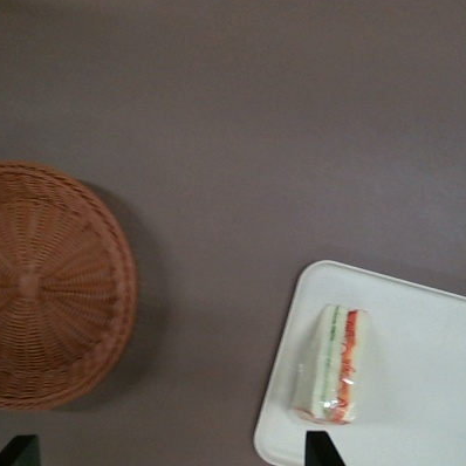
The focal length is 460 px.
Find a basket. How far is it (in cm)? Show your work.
Position in the image: (16, 267)
Endpoints: (16, 162), (16, 409)
Apparent span = 409 − 162 = 247 px
Physical span ≈ 29.0 cm
Depth = focal length × physical span ÷ apparent span = 460 × 29.0 ÷ 247 = 54.0 cm
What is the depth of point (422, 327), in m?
0.544
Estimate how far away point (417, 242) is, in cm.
53.9
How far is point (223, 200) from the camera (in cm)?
55.2
